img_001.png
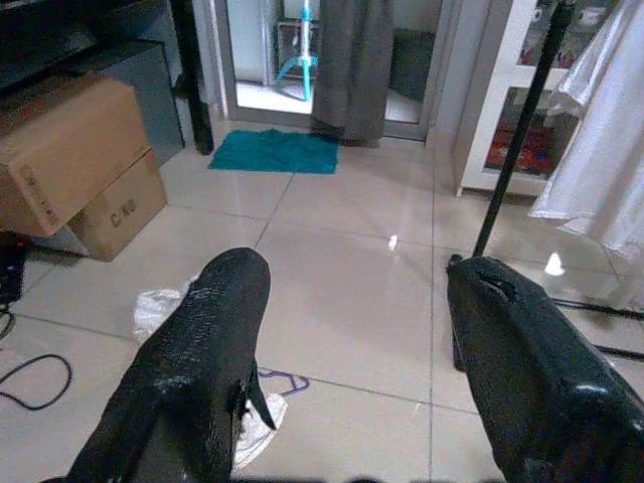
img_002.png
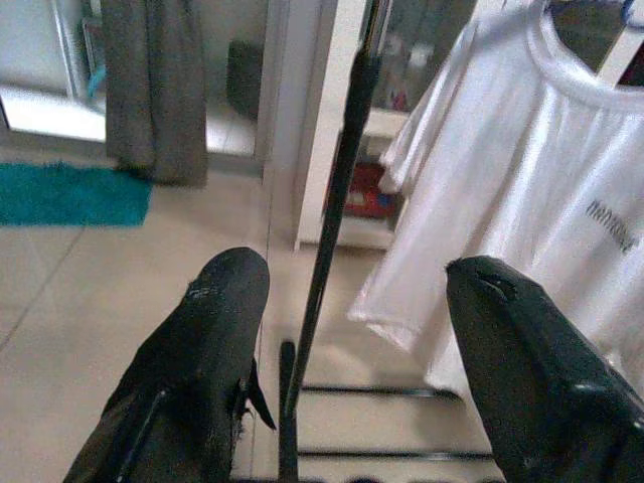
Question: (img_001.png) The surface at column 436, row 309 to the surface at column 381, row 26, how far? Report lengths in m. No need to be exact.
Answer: 0.91

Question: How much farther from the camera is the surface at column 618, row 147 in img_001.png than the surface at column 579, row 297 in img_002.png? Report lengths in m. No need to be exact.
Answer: 0.23

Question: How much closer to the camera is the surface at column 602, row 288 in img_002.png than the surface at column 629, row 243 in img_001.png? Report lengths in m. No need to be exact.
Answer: 0.28

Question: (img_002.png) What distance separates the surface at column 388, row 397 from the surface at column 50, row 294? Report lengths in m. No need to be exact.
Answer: 0.81

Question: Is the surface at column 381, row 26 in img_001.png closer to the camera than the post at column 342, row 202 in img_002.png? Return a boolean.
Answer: false

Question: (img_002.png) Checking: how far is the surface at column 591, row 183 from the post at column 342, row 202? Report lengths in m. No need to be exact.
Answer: 0.29

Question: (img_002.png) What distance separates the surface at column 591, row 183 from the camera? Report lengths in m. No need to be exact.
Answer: 0.47

